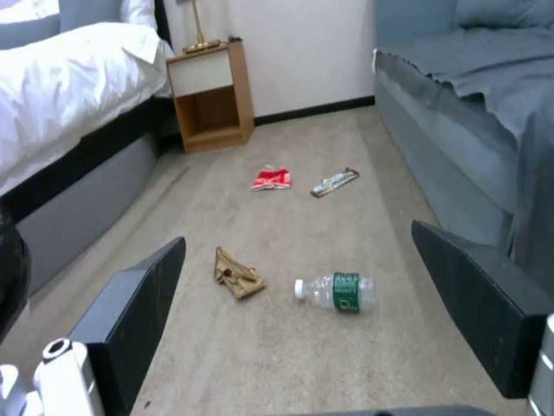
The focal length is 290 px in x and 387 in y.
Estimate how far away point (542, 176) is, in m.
0.389
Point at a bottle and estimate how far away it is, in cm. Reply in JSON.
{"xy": [349, 292], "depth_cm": 59.7}
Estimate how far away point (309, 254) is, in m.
0.810
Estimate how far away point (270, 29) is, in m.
1.803
